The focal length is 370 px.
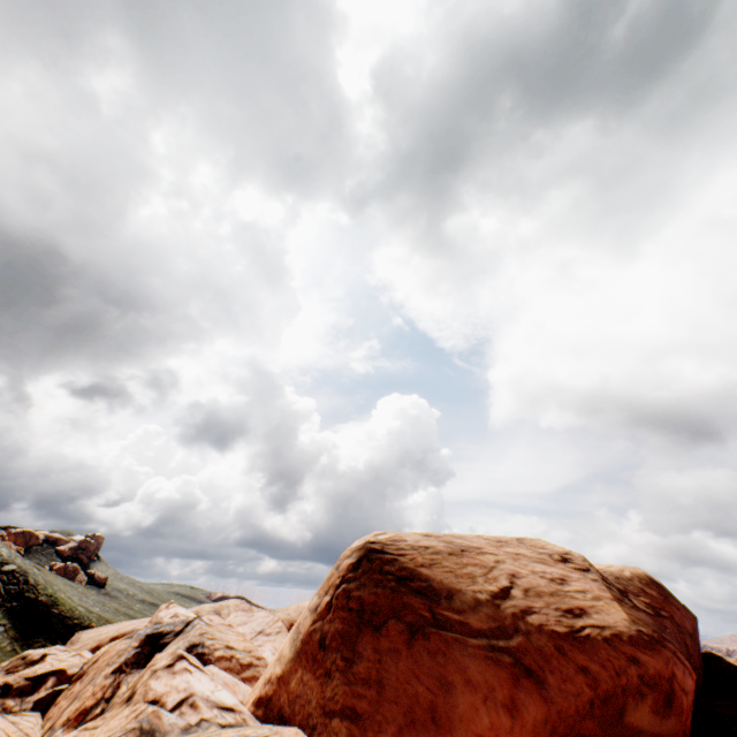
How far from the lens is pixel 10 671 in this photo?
23.2 meters

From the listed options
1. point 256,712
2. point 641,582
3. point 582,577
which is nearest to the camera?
point 256,712

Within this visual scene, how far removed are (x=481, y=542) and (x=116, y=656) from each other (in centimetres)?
1857

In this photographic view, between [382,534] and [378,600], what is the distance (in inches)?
105

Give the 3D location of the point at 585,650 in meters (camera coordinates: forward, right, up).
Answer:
(8.41, 4.95, -6.42)

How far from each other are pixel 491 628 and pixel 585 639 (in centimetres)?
217

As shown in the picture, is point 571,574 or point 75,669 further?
point 75,669

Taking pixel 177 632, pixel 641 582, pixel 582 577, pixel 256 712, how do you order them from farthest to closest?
pixel 177 632 → pixel 641 582 → pixel 582 577 → pixel 256 712

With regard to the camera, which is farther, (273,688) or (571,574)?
(571,574)

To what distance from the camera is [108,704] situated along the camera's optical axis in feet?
51.1

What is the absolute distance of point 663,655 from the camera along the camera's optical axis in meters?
8.38

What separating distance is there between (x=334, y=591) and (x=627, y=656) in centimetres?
705

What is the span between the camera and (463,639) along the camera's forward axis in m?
8.51

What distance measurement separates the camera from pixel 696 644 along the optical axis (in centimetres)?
1614

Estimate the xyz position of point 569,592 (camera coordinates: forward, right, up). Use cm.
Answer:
(1033, 563, -628)

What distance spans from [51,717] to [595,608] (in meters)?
25.1

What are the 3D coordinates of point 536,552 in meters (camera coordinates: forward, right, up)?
(13.55, 6.16, -6.75)

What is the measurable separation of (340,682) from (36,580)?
4638cm

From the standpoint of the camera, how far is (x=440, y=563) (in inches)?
420

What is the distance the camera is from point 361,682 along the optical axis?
845 centimetres

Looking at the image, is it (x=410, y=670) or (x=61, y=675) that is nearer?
(x=410, y=670)

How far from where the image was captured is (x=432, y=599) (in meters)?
9.38

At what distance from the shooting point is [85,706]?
15.7 meters
